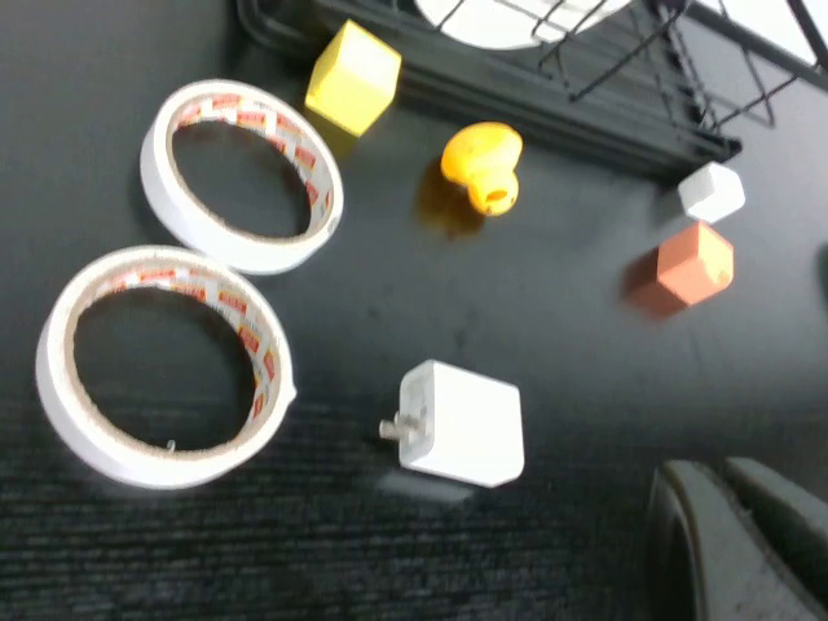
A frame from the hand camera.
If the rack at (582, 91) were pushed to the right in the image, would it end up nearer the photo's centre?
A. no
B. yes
A
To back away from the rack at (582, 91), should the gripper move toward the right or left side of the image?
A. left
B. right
A
